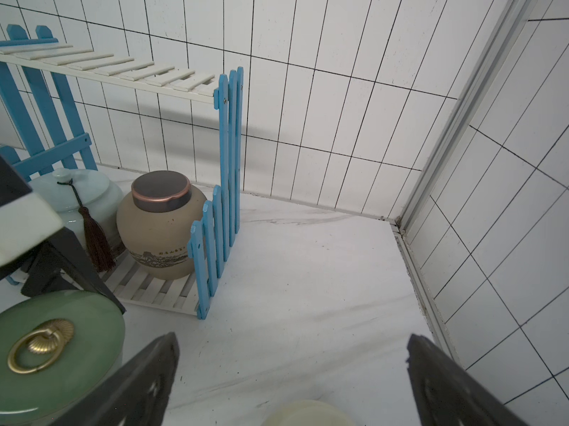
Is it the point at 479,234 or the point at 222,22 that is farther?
the point at 222,22

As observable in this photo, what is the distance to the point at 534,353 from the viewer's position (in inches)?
11.89

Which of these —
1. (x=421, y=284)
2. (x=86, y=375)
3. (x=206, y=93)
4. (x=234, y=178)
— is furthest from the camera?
(x=421, y=284)

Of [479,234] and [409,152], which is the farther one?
[409,152]

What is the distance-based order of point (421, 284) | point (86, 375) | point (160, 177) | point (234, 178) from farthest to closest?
point (421, 284)
point (234, 178)
point (160, 177)
point (86, 375)

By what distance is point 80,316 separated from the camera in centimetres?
16.8

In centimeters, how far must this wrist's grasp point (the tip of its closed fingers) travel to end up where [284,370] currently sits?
27.3

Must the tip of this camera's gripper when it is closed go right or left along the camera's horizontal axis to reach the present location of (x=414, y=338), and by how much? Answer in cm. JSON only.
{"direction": "right", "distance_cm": 4.7}

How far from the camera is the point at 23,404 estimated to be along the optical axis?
13.1 cm

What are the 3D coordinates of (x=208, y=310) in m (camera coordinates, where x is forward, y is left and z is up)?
(0.375, 0.117, -0.142)

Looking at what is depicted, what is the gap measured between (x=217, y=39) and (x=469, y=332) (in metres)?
0.71

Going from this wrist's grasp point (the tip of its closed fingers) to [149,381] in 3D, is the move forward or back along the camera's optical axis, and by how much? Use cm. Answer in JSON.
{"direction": "back", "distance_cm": 1.7}

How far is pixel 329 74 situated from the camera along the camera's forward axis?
1.629ft

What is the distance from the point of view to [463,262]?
444mm

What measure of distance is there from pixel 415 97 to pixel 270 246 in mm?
426

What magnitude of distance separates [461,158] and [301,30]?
1.344 feet

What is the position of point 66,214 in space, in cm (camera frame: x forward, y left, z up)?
(31.8, 28.2, -0.2)

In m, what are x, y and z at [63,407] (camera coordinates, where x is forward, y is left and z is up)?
(0.141, 0.127, -0.105)

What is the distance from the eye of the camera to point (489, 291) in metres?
0.38

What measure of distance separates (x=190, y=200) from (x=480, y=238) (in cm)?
49.2

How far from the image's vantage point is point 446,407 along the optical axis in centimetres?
7.2

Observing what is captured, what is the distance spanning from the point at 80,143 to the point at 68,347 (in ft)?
1.36

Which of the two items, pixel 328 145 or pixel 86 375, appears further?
pixel 328 145

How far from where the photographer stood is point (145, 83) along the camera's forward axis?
294 mm

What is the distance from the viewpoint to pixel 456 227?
1.560 ft

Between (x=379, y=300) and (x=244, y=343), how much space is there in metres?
0.25

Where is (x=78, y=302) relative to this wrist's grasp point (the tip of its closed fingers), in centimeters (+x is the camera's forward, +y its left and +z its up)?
(7.9, 15.0, -0.9)
